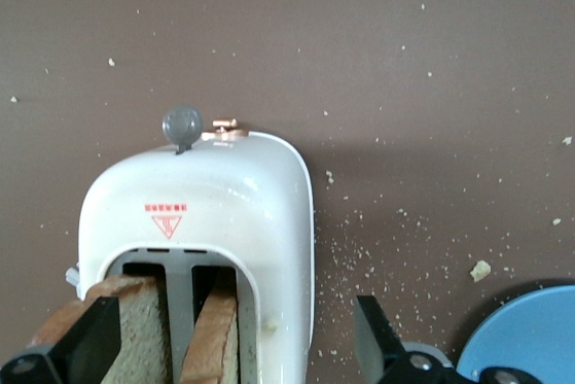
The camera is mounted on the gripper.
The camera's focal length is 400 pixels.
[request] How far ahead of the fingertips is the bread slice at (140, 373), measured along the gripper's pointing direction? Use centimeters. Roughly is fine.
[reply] 4 centimeters
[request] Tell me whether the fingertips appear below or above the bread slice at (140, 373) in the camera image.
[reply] above
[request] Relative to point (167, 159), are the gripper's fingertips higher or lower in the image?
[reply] lower
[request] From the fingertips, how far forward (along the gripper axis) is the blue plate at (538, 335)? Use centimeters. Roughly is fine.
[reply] 17 centimeters
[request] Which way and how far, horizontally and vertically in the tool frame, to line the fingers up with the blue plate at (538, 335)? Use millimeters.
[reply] right by 247 millimeters / down by 110 millimeters
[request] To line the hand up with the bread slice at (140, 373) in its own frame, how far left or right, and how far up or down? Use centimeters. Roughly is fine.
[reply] left by 6 centimeters / down by 6 centimeters
